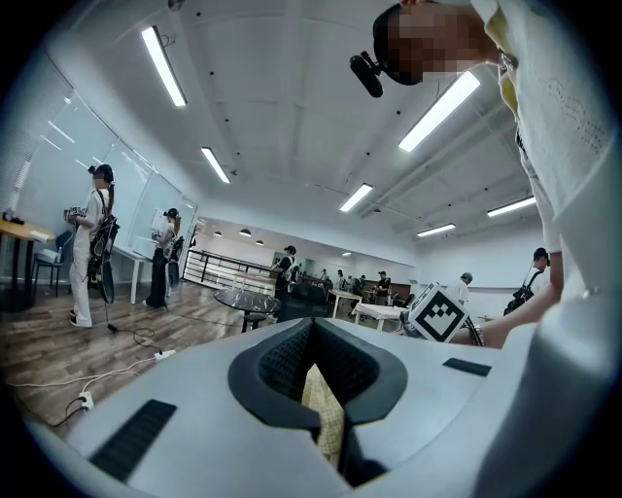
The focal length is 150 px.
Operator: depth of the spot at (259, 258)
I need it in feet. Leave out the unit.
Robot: 20.3
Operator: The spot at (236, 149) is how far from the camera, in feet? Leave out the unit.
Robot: 12.3
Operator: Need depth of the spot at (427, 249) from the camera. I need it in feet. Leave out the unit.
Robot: 18.9
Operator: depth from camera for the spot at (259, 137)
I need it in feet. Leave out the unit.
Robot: 10.8
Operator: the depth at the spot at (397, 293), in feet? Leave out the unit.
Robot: 21.5
